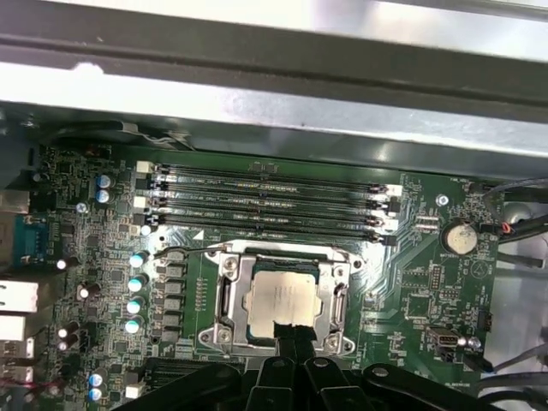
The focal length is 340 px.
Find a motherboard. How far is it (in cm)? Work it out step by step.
Location: (183, 252)
Endpoints: (58, 279), (496, 256)
Span in the image = √((496 − 58)² + (279 − 256)²) = 439 px
Actual span ≈ 28.6 cm
Distance = focal length × actual span ÷ span in the image = 340 × 28.6 ÷ 439 = 22.2 cm
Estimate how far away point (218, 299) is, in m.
0.214
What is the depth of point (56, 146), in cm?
20.9
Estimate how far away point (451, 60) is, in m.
0.064
